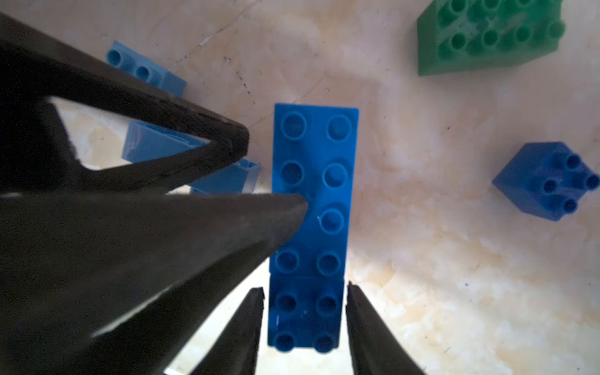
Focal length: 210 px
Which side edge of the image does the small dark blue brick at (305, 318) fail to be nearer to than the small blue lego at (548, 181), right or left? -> Right
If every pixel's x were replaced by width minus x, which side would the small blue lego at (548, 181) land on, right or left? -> Left
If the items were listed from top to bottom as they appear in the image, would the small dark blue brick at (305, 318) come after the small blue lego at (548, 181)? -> Yes
